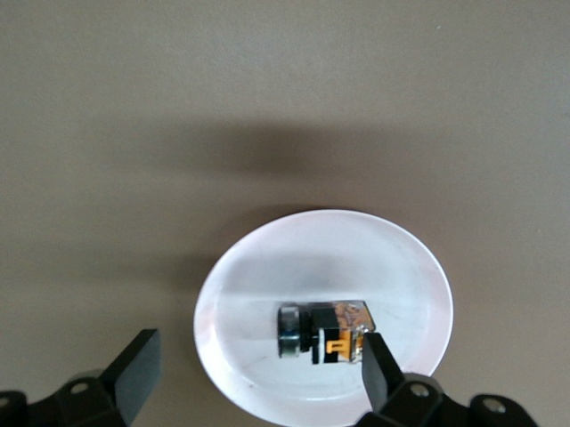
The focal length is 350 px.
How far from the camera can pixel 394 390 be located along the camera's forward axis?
111 mm

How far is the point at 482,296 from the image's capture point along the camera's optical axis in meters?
0.27

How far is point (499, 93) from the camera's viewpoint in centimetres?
21.9

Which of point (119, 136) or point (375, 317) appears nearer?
point (119, 136)

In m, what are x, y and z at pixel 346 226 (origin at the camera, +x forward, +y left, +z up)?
(0.236, -0.041, -0.008)

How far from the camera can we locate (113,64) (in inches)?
8.05

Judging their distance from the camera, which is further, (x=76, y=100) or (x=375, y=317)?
(x=375, y=317)

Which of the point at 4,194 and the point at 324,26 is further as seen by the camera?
the point at 4,194

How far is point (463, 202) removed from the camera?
0.789 ft

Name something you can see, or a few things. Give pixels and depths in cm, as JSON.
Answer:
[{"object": "orange switch", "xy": [325, 334], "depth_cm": 23.0}]

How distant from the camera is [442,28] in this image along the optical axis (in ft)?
0.68

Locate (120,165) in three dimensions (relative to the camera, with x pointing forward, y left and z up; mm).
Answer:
(223, 108, 33)

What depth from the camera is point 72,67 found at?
8.04 inches

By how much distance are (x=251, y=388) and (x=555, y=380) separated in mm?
259

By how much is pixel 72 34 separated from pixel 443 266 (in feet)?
0.94

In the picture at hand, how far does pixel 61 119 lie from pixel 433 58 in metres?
0.23

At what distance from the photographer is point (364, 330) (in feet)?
0.76

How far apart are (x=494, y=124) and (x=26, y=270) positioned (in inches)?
13.29
